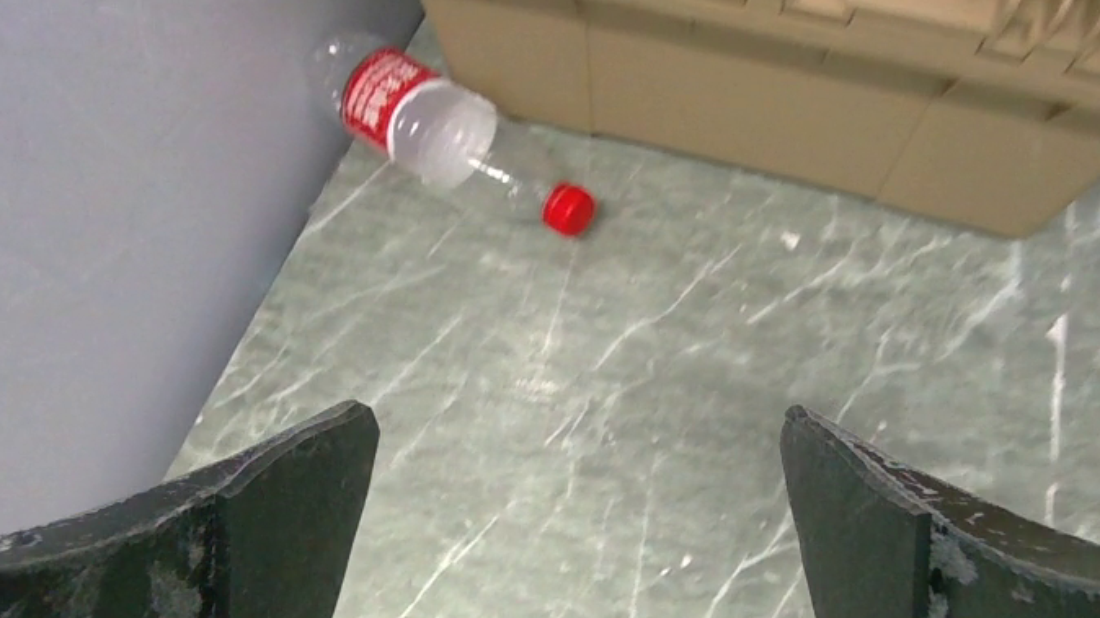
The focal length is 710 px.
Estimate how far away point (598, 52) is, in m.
0.42
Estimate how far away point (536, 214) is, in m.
0.47
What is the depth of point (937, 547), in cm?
8.0
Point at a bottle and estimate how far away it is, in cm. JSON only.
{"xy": [421, 118], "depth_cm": 45.8}
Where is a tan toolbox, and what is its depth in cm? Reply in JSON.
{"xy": [935, 75], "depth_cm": 35.3}
